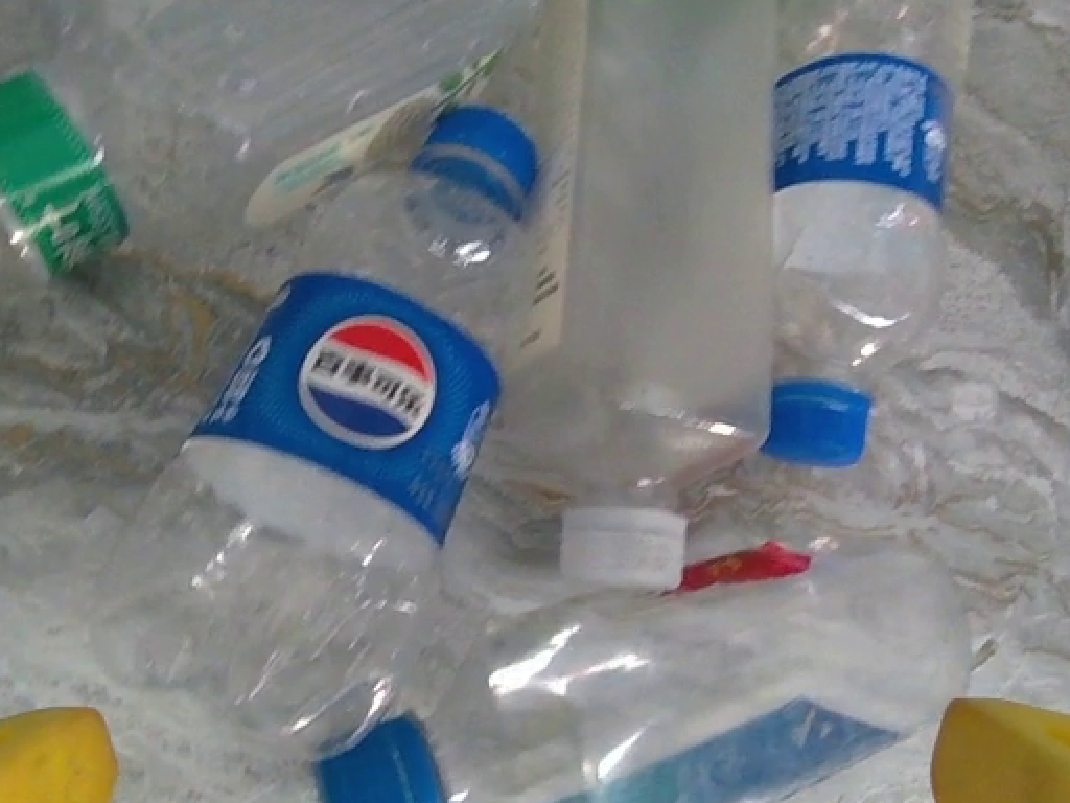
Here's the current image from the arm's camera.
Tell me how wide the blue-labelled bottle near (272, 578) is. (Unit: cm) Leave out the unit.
5.2
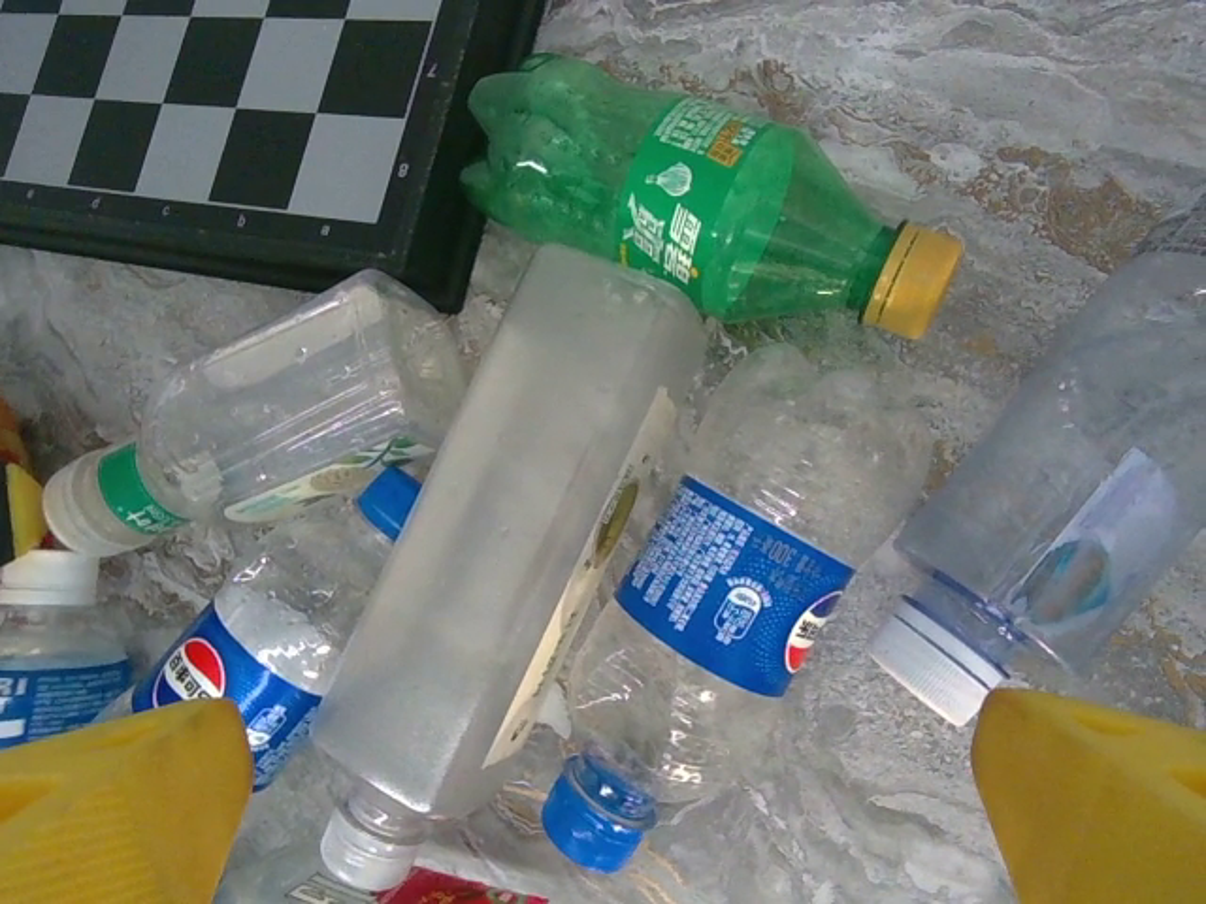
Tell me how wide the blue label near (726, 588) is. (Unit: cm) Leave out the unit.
5.1
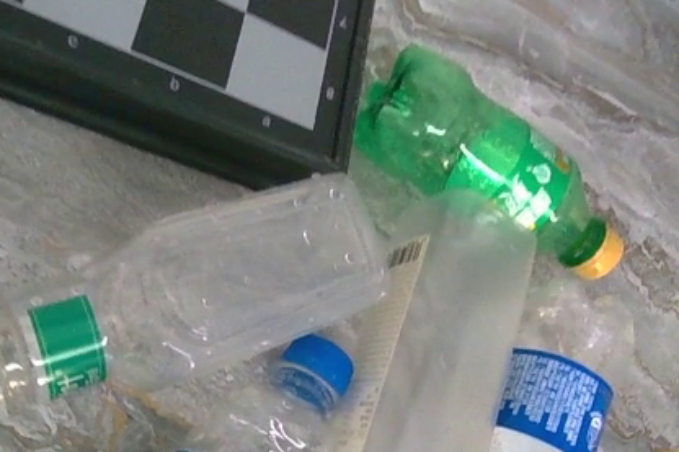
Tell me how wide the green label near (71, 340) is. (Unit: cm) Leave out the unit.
1.9
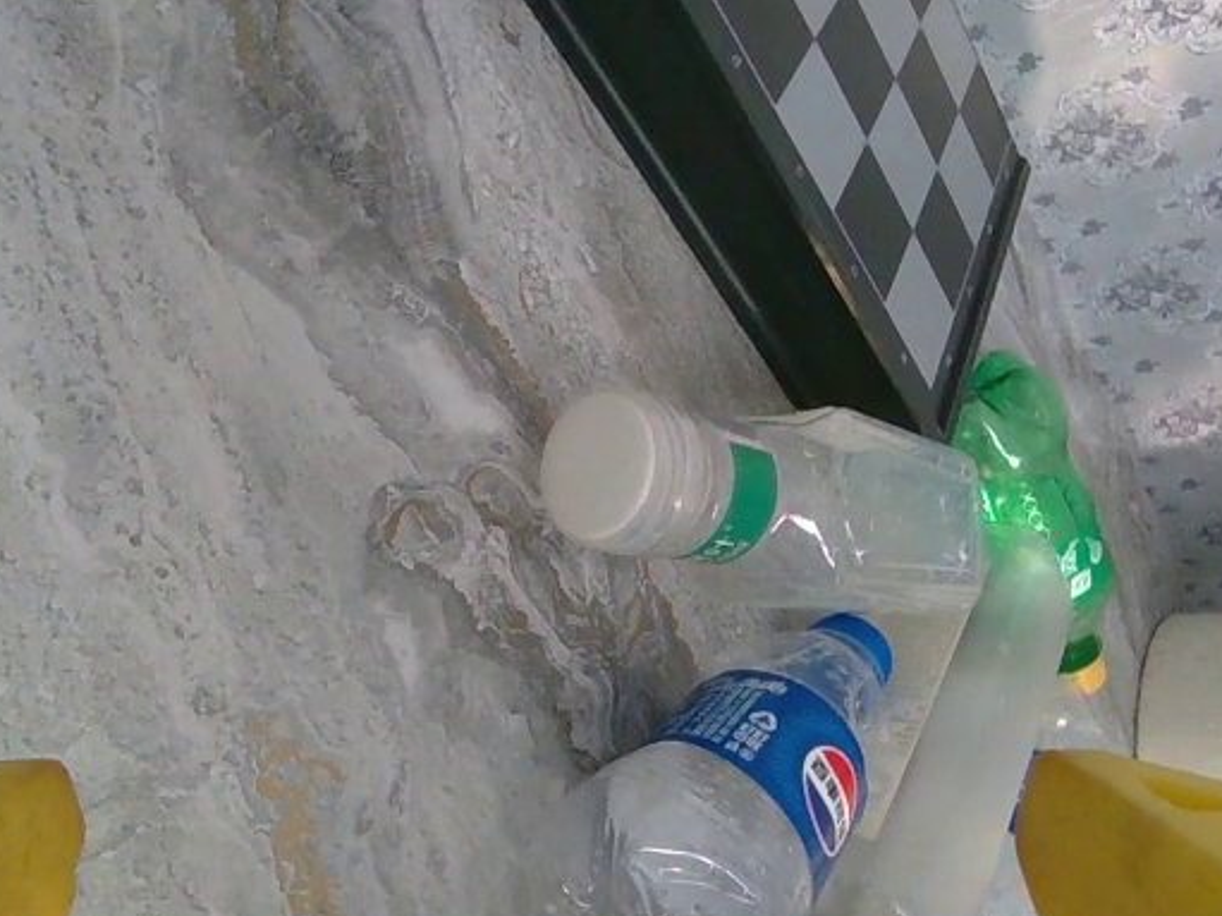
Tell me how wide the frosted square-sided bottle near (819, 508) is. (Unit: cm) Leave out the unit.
5.3
